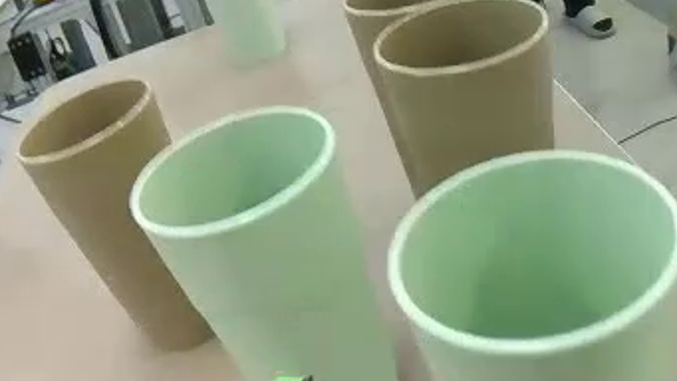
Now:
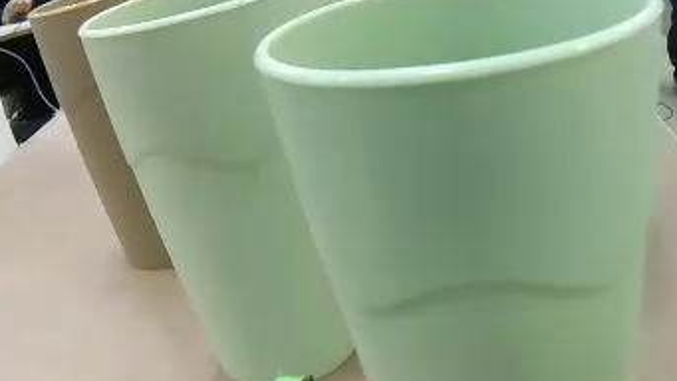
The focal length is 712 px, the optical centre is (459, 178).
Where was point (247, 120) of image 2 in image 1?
[323, 269]
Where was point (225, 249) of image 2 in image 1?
[312, 364]
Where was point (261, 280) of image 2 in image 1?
[342, 378]
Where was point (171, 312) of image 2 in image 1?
out of view
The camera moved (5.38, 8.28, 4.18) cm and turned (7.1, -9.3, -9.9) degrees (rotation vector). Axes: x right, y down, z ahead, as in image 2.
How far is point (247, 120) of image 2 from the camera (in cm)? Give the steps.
Match in image 1: (323, 269)
Lens distortion: too large to triangulate
Estimated depth ≈ 23.0 cm
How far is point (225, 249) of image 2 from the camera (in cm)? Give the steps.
Match in image 1: (312, 364)
Lens distortion: too large to triangulate
Estimated depth ≈ 25.0 cm
